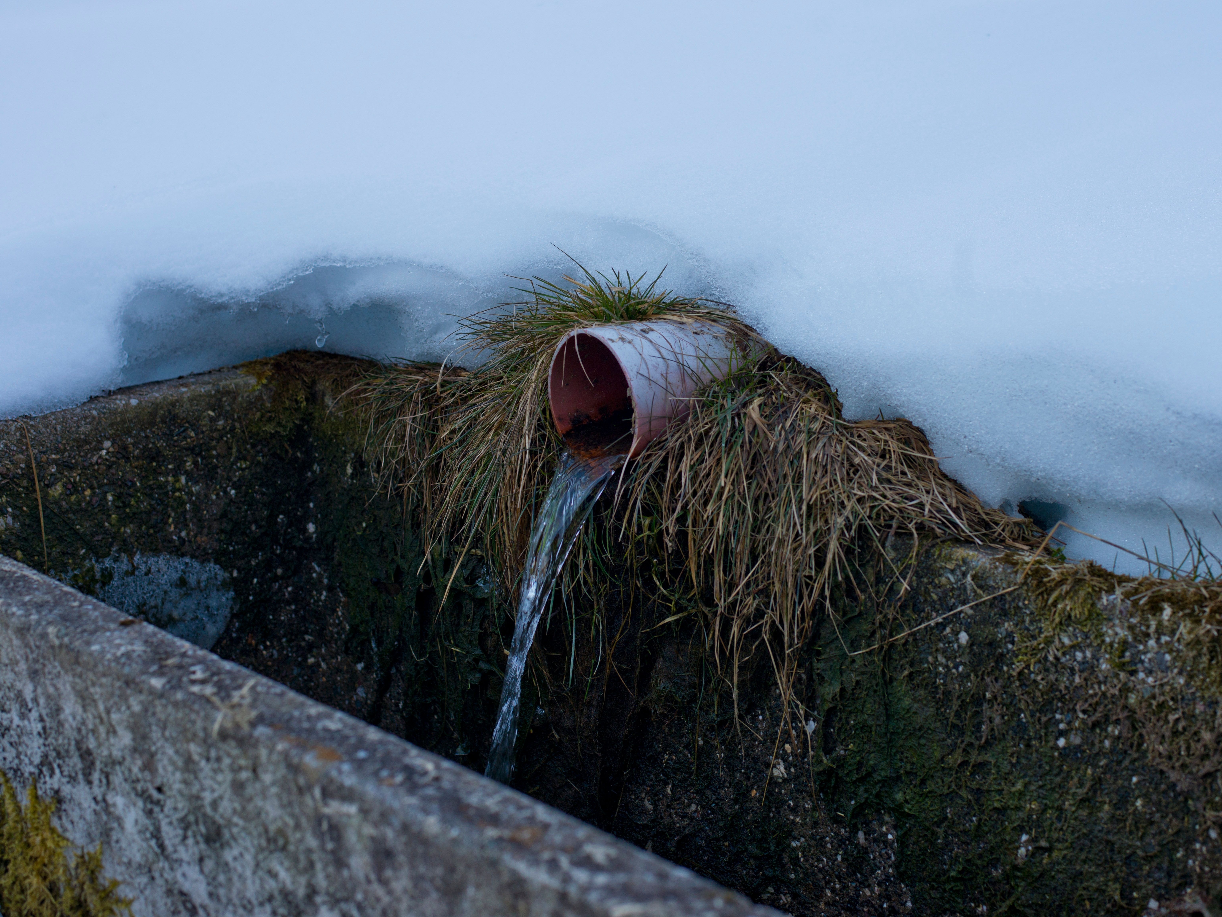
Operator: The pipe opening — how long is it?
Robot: 10.5cm.
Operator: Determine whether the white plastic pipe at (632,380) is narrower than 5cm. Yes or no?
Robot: No.
